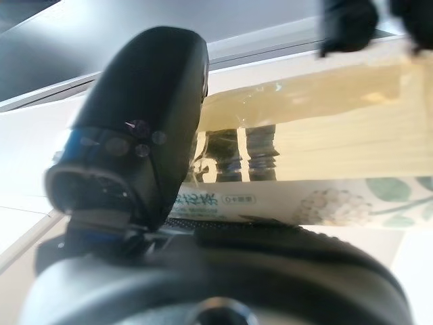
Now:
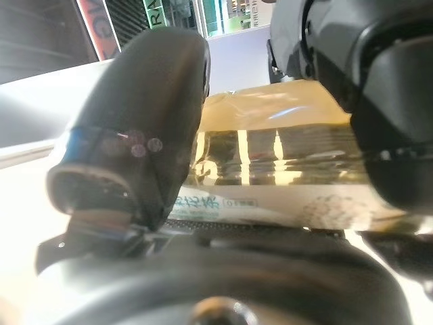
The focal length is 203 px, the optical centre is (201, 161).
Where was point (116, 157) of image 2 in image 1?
moved
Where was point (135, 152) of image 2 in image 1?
moved
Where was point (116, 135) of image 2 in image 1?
moved
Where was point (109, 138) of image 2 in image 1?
moved
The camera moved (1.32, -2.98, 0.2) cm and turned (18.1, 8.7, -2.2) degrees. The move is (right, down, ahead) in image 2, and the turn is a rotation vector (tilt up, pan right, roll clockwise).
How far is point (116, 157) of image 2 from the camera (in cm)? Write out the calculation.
In image 1: it moved, so can't triangulate
Depth: about 4.5 cm
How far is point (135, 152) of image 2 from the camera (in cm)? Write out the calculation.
In image 1: it moved, so can't triangulate
Depth: about 4.6 cm
